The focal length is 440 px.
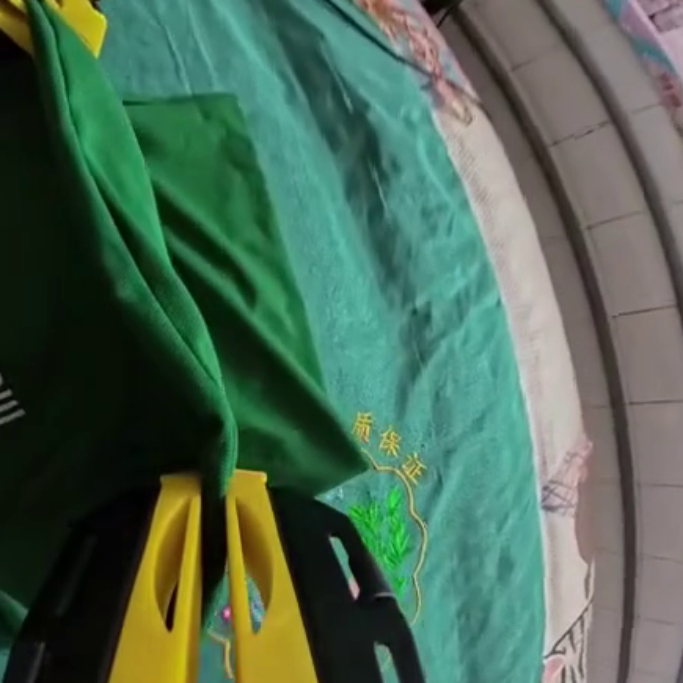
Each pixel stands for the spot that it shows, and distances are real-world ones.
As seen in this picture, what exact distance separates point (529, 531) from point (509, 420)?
213 millimetres

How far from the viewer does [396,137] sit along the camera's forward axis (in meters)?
0.727

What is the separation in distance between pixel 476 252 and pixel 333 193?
28.7 centimetres

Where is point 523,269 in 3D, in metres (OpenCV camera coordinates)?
(0.394, -0.170, 0.963)

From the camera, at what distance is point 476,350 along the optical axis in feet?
2.367

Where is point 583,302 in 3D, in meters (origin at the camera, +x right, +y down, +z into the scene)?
(0.912, -0.197, 1.627)

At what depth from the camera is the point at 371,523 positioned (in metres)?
0.527

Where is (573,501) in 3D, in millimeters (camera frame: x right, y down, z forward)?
(559, 322, 938)

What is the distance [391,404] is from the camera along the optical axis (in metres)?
0.601

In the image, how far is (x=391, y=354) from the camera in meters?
0.625

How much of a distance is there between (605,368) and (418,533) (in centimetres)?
139.2

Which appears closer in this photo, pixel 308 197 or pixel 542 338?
pixel 308 197

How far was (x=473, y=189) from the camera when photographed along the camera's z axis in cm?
89.9

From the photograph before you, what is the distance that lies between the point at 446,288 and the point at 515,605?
1.831 feet

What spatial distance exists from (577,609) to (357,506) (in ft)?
2.686

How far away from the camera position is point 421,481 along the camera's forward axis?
596 millimetres

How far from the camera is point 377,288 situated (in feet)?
2.104

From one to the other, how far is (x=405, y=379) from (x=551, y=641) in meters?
0.721

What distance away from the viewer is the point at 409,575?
1.810 ft

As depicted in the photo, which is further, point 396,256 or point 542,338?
point 542,338
